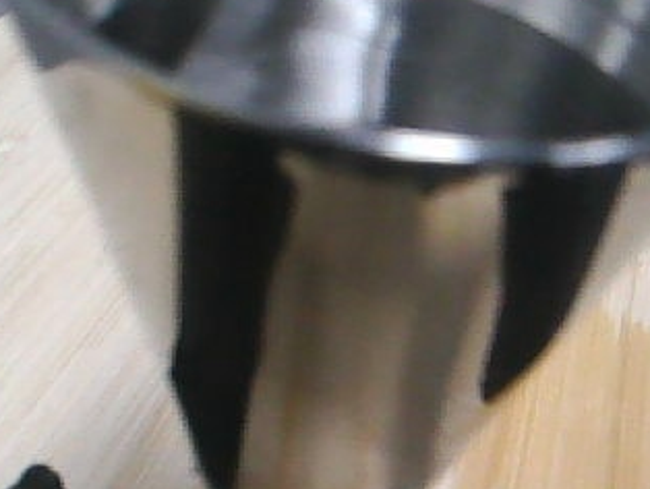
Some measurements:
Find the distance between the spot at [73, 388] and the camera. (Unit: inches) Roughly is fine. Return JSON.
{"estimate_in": 7}
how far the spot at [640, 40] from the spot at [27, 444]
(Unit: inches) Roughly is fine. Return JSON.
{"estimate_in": 5}
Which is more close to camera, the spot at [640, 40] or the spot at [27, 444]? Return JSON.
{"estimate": "spot at [640, 40]"}
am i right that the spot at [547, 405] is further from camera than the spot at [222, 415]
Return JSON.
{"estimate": true}
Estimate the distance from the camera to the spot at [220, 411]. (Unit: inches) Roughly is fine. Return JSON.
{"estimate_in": 3}
